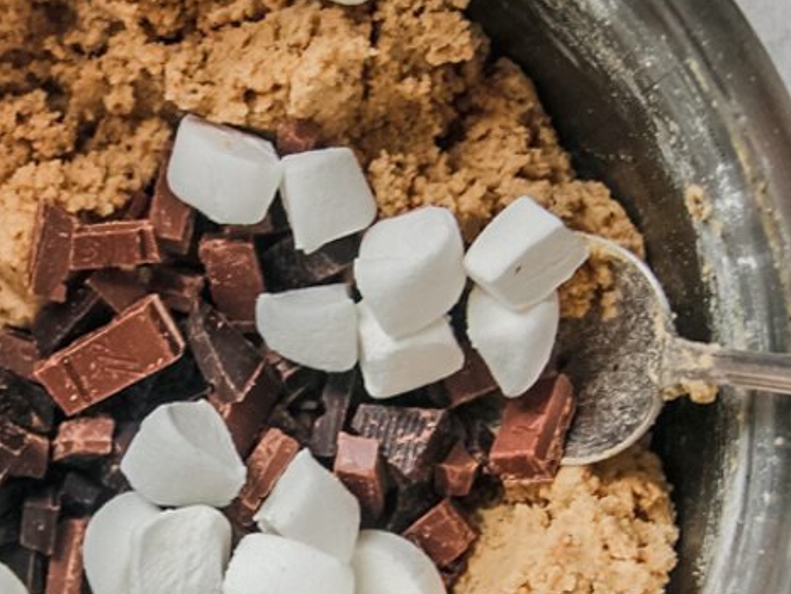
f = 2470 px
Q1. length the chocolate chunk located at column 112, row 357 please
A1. 25 mm

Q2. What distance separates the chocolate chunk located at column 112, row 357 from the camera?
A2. 431 mm

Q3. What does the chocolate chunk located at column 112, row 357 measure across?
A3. 12 mm

